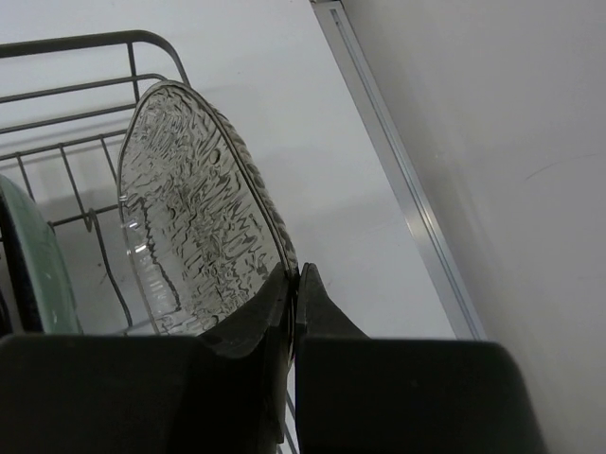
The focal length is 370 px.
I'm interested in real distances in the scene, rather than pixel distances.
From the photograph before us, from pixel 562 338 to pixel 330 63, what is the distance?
0.383 meters

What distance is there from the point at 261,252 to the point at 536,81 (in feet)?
0.977

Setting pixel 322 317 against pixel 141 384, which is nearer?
pixel 141 384

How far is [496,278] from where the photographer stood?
1.399 ft

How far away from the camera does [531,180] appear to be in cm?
35.0

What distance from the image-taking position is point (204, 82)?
1.205 ft

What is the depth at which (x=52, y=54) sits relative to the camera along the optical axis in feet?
1.070

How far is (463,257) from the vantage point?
44.7 cm

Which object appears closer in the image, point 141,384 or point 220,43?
point 141,384

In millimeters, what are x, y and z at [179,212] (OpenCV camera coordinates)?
(-70, -6, 197)

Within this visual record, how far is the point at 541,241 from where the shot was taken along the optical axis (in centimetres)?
36.3

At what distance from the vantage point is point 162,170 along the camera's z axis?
198 millimetres

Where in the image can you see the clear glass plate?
(199, 236)

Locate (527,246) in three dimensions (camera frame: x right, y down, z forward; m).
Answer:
(0.221, 0.023, 0.378)

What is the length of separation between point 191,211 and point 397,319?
0.263 meters

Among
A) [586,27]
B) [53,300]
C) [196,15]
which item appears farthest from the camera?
[196,15]

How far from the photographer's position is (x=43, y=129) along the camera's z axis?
312 millimetres

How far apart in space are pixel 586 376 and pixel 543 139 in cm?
24.2

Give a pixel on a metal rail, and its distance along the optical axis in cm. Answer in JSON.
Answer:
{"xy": [398, 180], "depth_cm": 43.7}
